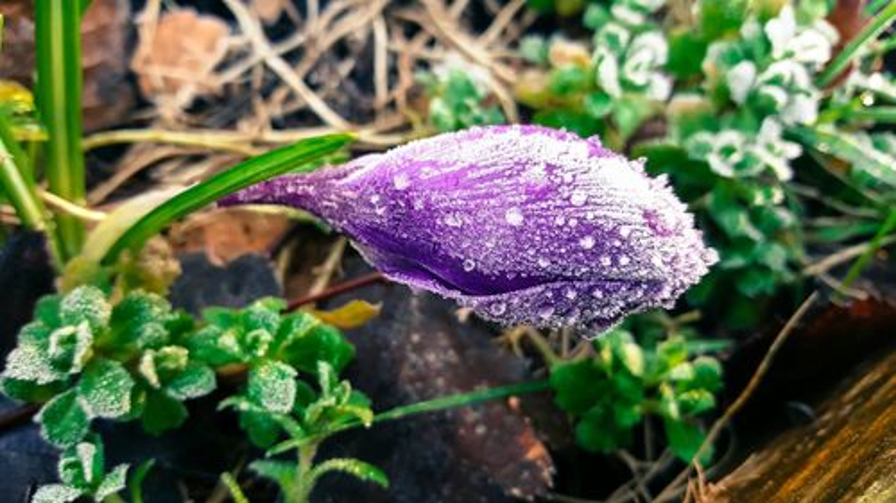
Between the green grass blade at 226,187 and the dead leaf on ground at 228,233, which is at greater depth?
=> The dead leaf on ground
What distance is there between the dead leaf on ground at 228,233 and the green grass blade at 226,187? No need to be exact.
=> 3 cm
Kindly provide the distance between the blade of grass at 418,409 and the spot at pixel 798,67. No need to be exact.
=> 6 cm
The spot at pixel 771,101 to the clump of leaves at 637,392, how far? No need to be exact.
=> 4 cm
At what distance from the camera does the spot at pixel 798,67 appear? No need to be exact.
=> 17 cm
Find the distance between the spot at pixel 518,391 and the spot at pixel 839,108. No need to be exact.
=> 5 cm
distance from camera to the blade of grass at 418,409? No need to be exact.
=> 16 cm
